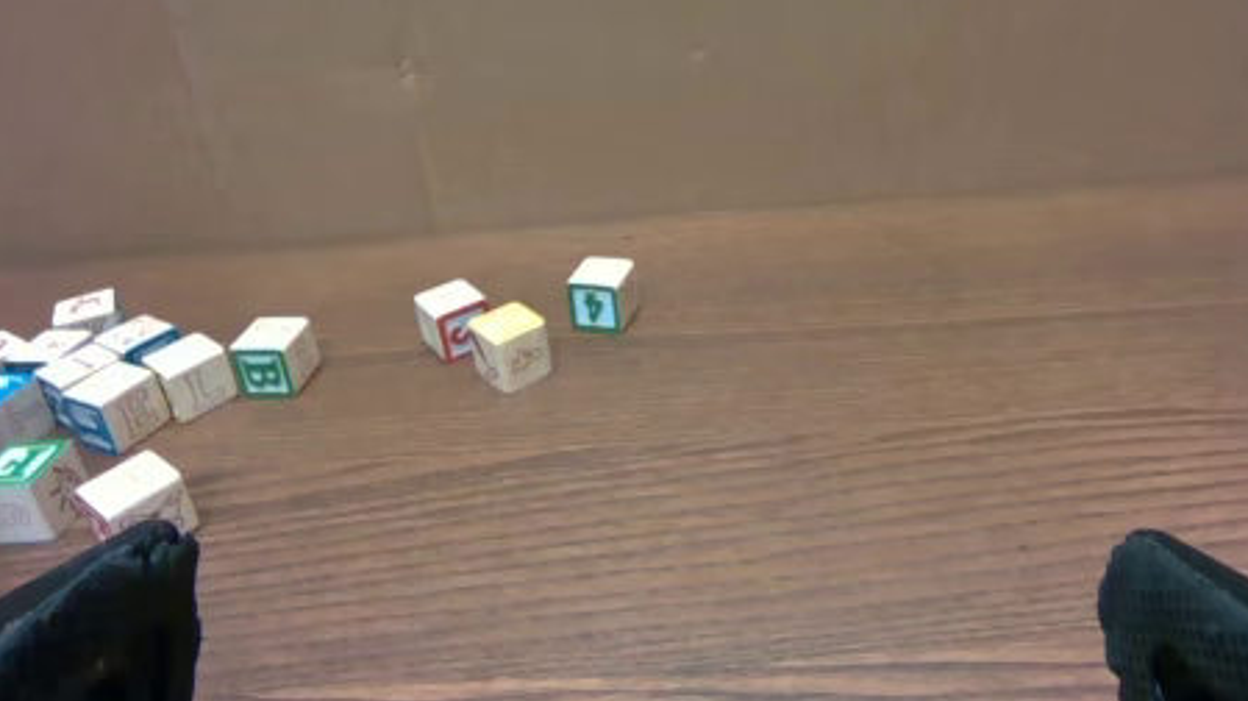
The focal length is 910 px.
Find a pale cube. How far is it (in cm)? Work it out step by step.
Pixel: (23, 485)
Edge pixels: (25, 446), (25, 541)
Size in pixels = 541 − 446 = 95 px
True size ≈ 4.0 cm
Distance = focal length × true size ÷ size in pixels = 910 × 4.0 ÷ 95 = 38.3 cm
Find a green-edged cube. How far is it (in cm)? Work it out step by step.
Pixel: (604, 282)
Edge pixels: (603, 260), (603, 332)
Size in pixels = 332 − 260 = 72 px
True size ≈ 4.0 cm
Distance = focal length × true size ÷ size in pixels = 910 × 4.0 ÷ 72 = 50.6 cm
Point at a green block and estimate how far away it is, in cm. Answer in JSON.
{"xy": [265, 374], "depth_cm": 46.3}
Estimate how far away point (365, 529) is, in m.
0.373
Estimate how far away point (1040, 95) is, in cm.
60.3
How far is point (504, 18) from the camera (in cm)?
57.8
